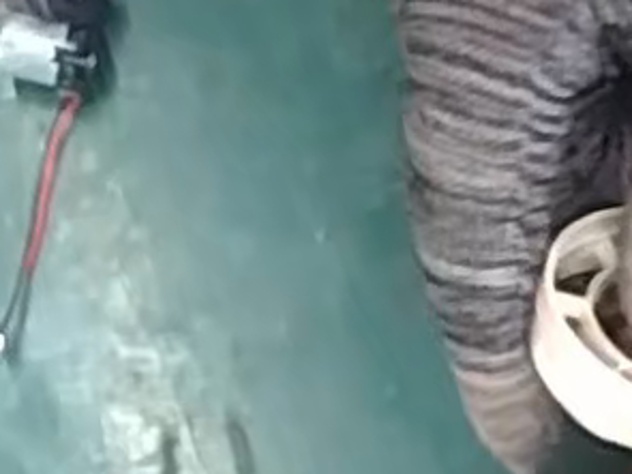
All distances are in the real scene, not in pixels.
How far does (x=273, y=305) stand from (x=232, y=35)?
67mm

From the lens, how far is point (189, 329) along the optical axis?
340mm

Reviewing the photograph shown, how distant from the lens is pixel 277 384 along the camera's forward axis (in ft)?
1.110

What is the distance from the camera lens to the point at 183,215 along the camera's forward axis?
344 millimetres

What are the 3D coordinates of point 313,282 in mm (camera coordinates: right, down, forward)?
(-1, 10, 341)

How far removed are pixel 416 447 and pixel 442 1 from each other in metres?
0.139

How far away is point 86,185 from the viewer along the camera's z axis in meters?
0.346

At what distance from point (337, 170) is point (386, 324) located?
0.038m

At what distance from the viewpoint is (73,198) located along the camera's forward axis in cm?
34.5

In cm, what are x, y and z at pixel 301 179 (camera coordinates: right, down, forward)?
(-0.4, -1.4, 34.5)

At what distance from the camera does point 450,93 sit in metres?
0.229

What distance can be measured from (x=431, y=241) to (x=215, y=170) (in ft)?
0.383

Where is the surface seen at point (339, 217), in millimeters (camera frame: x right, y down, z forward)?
(5, -5, 343)

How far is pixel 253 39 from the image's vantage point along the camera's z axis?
0.351 m

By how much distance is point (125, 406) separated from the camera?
1.106ft

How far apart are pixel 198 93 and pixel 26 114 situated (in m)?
0.042

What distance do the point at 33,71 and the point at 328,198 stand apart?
76mm

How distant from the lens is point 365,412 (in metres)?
0.338
